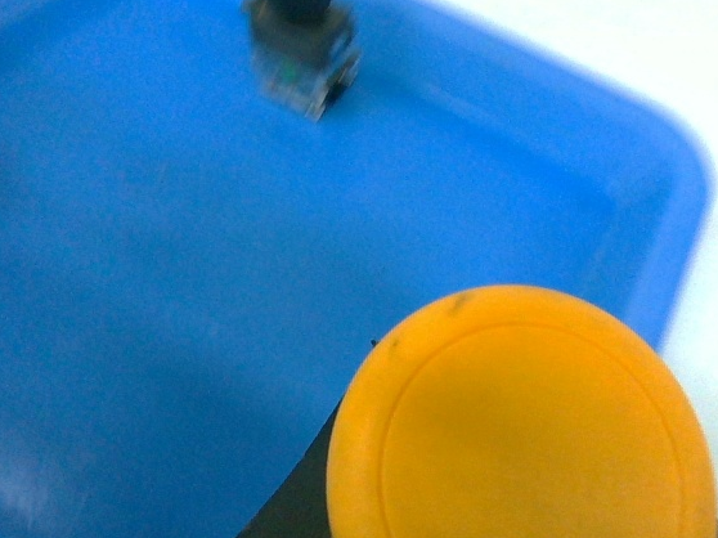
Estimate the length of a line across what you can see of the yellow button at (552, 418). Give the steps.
Real size ~ 4.6 cm
Opposite edges: (337, 418), (695, 418)
Size in pixels = 695 - 337 = 358 px
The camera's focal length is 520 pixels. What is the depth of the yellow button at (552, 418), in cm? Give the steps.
Distance = focal length * real size / size in pixels = 520 * 4.6 / 358 = 6.7 cm
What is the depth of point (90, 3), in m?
0.249
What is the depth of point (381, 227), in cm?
20.4
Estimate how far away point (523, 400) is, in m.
0.064
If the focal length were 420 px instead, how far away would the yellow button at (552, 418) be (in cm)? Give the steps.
Distance = focal length * real size / size in pixels = 420 * 4.6 / 358 = 5.4 cm
